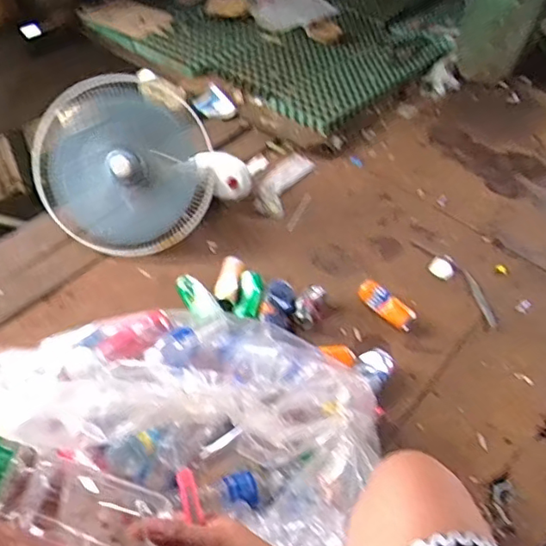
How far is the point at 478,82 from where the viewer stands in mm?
2053

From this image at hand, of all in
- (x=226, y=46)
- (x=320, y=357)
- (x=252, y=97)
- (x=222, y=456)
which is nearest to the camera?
(x=222, y=456)

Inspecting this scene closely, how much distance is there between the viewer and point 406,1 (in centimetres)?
240.7

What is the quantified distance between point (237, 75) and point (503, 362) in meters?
1.276

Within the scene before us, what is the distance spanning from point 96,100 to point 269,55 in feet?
2.803

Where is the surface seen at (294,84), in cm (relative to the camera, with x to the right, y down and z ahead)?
(7.1, -63.6, 190.2)

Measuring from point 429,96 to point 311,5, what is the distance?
71.0 cm

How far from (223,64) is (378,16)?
31.37 inches

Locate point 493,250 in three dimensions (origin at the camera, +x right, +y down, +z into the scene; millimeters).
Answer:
(606, -63, 1549)

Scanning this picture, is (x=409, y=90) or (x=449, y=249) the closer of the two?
(x=449, y=249)

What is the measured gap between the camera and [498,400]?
50.34 inches

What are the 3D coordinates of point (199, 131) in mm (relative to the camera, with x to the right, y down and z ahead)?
(-187, -361, 1432)

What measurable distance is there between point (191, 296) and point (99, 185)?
1.234 feet

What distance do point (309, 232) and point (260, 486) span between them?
777 millimetres

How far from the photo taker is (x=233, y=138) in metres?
1.763

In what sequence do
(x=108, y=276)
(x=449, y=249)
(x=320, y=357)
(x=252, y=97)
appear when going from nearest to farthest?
(x=320, y=357) < (x=108, y=276) < (x=449, y=249) < (x=252, y=97)

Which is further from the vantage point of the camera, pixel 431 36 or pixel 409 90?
pixel 431 36

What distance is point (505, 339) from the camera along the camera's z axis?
1.373 m

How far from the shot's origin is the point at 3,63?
212.4 centimetres

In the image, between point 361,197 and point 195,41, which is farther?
point 195,41

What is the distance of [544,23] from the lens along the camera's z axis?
226.5cm

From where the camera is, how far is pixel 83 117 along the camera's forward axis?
142.4cm

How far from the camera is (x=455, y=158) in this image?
1.747 metres
